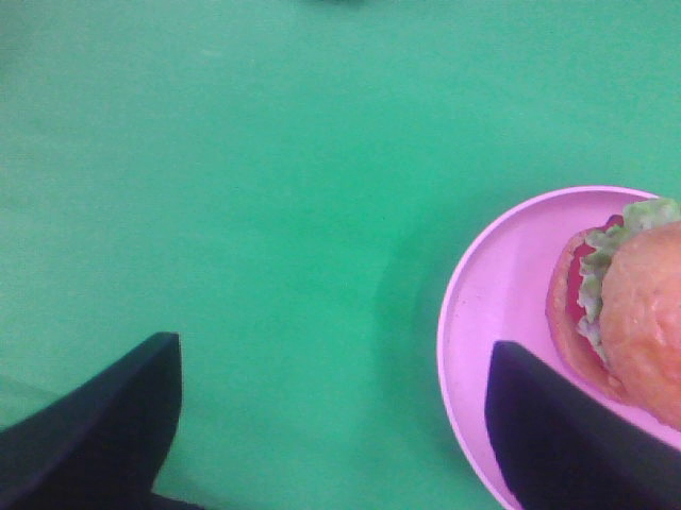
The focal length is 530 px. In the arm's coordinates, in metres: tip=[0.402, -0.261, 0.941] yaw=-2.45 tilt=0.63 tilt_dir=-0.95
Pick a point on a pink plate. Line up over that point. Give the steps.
Pink plate: pixel (500, 318)
Going straight down, the gripper lands at: (313, 376)
Offset right in the picture ≈ 0.108 m
Offset up in the picture ≈ 0.034 m
Picture right, in the arm's axes = (cos(yaw), sin(yaw)) = (cos(-2.45), sin(-2.45)) = (-0.770, -0.638)
Picture up, in the arm's axes = (-sin(yaw), cos(yaw)) = (0.638, -0.770)
Move = offset right × picture right + offset up × picture up = 0.108 × (-0.770, -0.638) + 0.034 × (0.638, -0.770) = (-0.061, -0.095) m
Target = tip + move = (0.402, -0.261) + (-0.061, -0.095) = (0.341, -0.356) m
Length of the move = √((-0.061)² + (-0.095)²) = 0.113 m
Lined up to begin with (within 0.02 m)? 0.113 ≥ 0.02, so no
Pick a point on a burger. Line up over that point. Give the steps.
Burger: pixel (629, 307)
Going straight down, the gripper lands at: (313, 376)
Offset right in the picture ≈ 0.138 m
Offset up in the picture ≈ 0.031 m
Picture right, in the arm's axes = (cos(yaw), sin(yaw)) = (cos(-2.45), sin(-2.45)) = (-0.770, -0.638)
Picture up, in the arm's axes = (-sin(yaw), cos(yaw)) = (0.638, -0.770)
Move = offset right × picture right + offset up × picture up = 0.138 × (-0.770, -0.638) + 0.031 × (0.638, -0.770) = (-0.086, -0.112) m
Target = tip + move = (0.402, -0.261) + (-0.086, -0.112) = (0.316, -0.373) m
Length of the move = √((-0.086)² + (-0.112)²) = 0.141 m
Lined up to begin with (within 0.02 m)? 0.141 ≥ 0.02, so no
